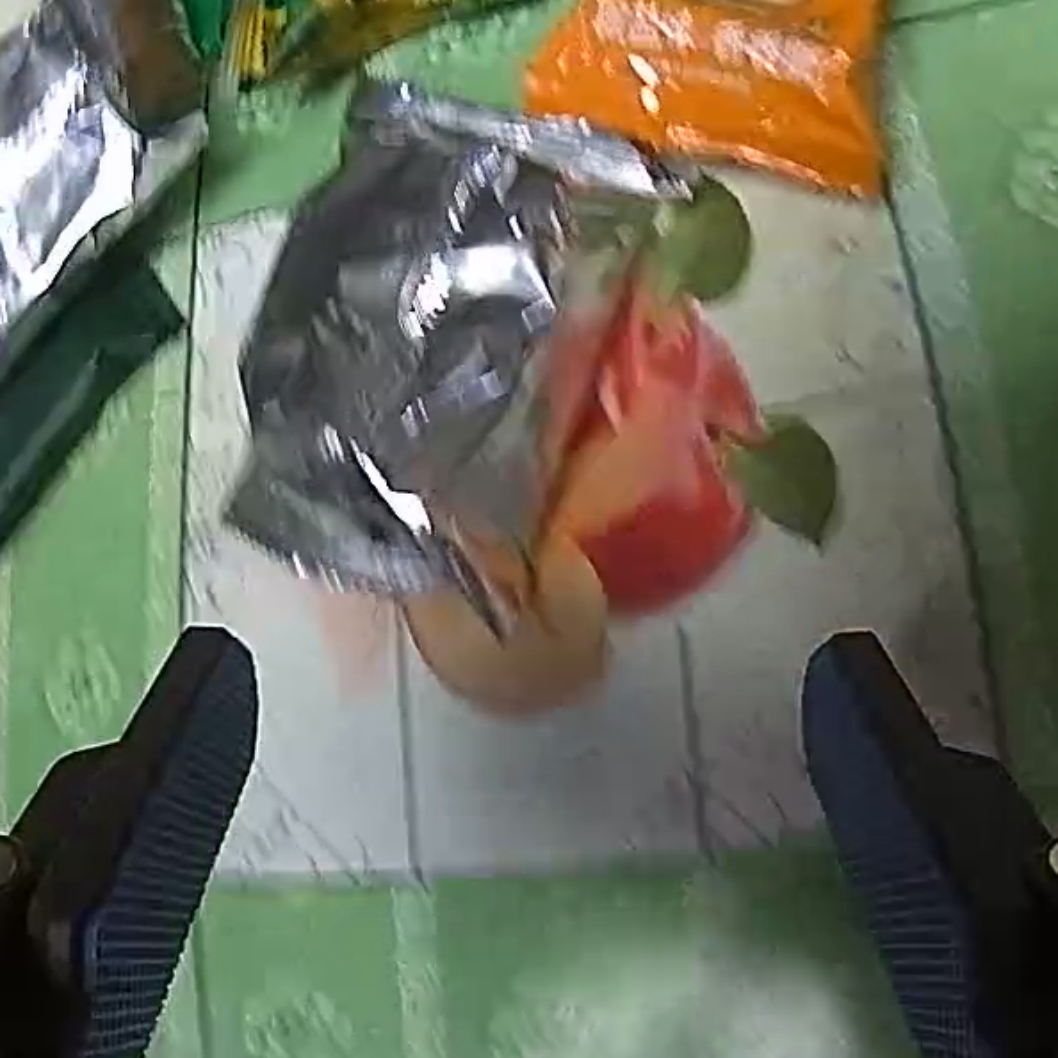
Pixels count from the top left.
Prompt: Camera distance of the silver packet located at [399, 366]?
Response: 17.6 centimeters

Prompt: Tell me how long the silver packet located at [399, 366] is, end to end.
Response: 8.9 centimeters

